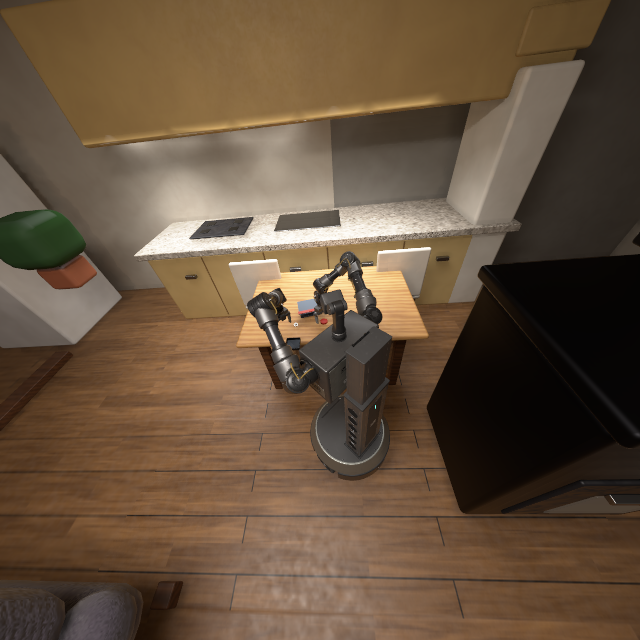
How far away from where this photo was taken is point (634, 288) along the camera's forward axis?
0.87 meters

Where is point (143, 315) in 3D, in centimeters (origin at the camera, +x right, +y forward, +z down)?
(-240.3, 320.9, -6.1)

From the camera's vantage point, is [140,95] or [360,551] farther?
[140,95]

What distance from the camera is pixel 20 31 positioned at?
1.49 m

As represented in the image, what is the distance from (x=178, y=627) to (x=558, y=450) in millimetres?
1977

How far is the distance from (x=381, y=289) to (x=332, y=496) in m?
1.52

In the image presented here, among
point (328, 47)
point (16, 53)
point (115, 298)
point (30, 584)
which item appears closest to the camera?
point (30, 584)

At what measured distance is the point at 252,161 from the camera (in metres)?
2.52

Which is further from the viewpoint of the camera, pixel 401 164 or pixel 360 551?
pixel 401 164

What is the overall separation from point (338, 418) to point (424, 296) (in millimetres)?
1793

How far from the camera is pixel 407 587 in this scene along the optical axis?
126.0cm

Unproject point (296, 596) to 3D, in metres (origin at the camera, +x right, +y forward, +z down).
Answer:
(-0.127, 1.273, 1.493)

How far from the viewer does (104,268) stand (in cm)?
346.4

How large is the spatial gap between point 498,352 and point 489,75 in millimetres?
1916

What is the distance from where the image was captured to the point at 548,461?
795 mm

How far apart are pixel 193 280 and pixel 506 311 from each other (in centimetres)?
276.5

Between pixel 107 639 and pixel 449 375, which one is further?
pixel 449 375

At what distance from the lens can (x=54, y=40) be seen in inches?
59.40

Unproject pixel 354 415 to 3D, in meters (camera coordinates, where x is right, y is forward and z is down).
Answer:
(0.170, 1.162, 0.471)

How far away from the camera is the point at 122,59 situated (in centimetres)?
156.2

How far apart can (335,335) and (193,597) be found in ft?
5.52

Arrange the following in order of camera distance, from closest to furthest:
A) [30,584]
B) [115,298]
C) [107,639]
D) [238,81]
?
[107,639] → [30,584] → [238,81] → [115,298]

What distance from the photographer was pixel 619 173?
2.55 meters
